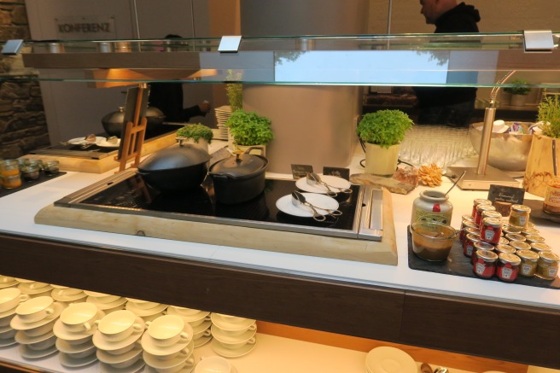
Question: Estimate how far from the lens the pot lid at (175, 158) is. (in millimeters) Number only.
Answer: 1591

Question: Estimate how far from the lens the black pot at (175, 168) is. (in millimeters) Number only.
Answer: 1570

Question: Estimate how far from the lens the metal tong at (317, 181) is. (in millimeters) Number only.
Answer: 1659

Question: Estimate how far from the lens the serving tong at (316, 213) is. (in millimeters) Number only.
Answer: 1485

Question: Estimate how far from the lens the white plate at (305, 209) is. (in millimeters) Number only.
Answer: 1508

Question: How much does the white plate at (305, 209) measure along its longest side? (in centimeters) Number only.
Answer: 17.8

